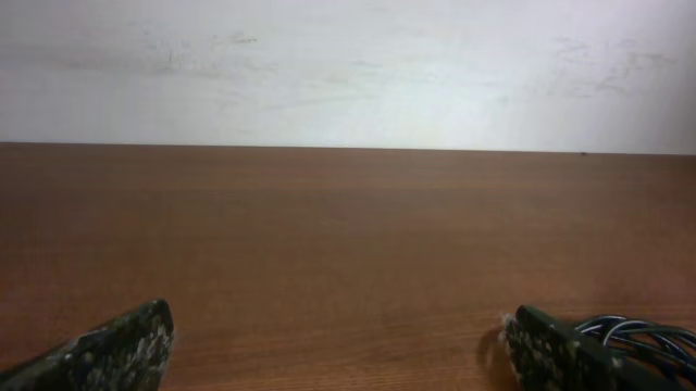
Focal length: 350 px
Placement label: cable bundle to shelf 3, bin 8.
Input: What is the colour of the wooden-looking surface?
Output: The surface is brown.
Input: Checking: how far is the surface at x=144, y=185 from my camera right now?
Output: 457 mm
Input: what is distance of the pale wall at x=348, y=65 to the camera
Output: 557 mm
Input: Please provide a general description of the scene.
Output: The photo shows a mostly empty brown surface that resembles wood, with a pale, scuffed wall behind it. Two dark, speckled gripper fingers enter from the lower corners, and some dark looped cords lie at the lower right.
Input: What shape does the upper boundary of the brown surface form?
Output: It forms a nearly straight line.
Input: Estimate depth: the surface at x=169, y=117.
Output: 556 mm
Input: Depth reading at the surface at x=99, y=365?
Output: 67 mm
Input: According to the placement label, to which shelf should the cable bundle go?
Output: Shelf 3.
